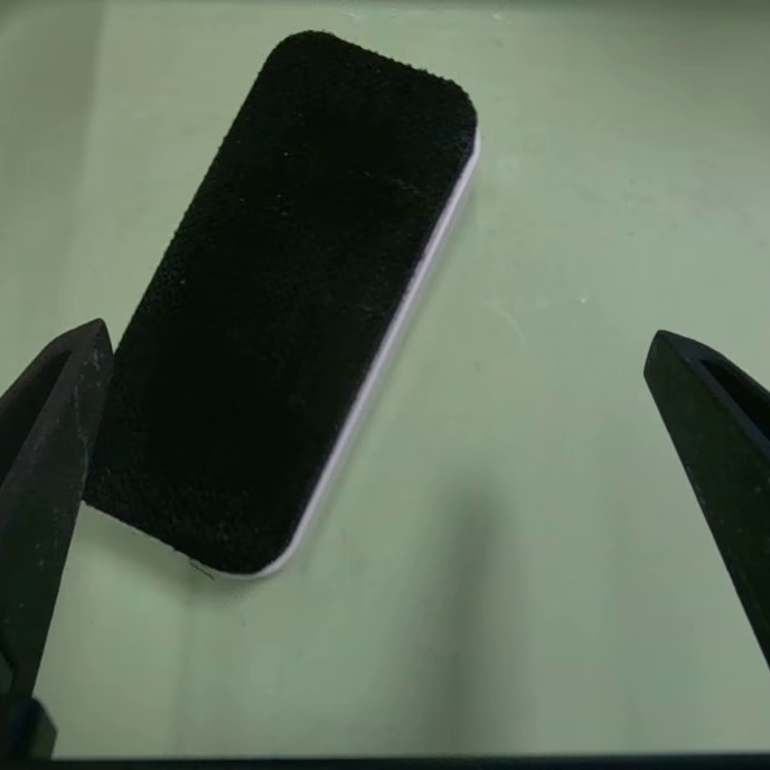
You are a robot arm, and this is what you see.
To pick up the eraser located at 284,301, how wide is it across? Reply in plain English.
Answer:
The eraser located at 284,301 is approximately 2.3in in width.
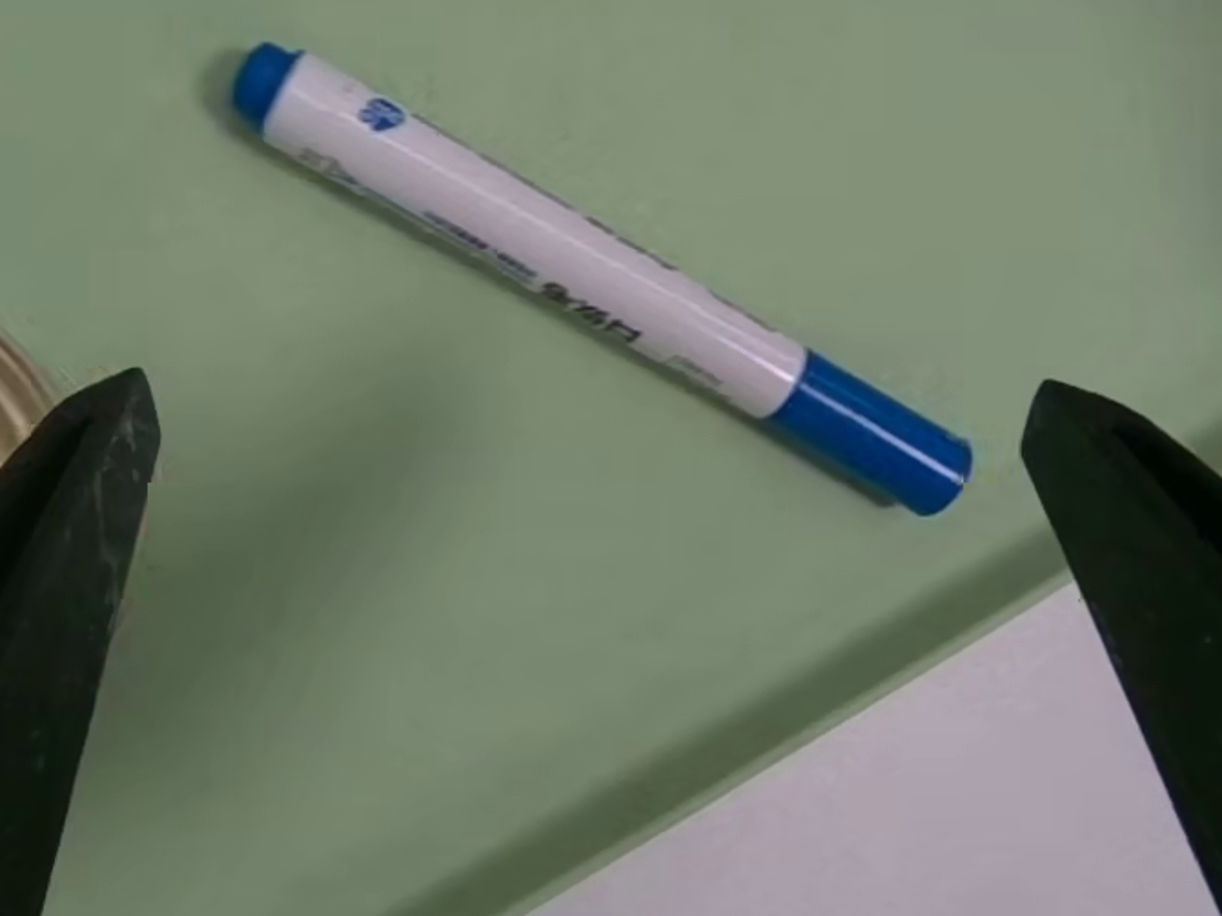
To pick up the marker located at 570,266, how wide is it across? Reply in plain English.
Answer:
The marker located at 570,266 is approximately 0.6in in width.
